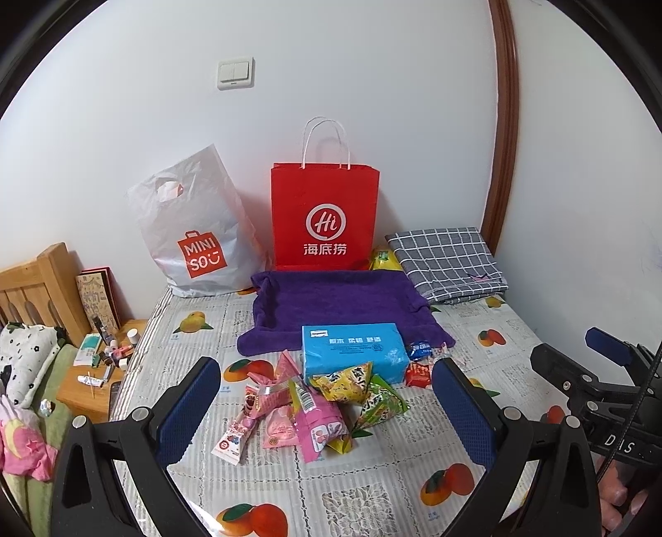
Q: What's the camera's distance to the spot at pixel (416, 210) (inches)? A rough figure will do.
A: Looks like 27 inches.
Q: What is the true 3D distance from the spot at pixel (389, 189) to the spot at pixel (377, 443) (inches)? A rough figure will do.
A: Roughly 24 inches in a straight line.
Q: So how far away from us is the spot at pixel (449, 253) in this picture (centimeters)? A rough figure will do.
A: It's about 66 centimeters away.
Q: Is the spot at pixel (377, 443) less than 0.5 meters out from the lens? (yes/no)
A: Yes
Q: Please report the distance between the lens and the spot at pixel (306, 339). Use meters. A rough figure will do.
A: Looks like 0.37 meters.
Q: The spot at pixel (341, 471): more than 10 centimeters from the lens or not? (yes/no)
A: Yes
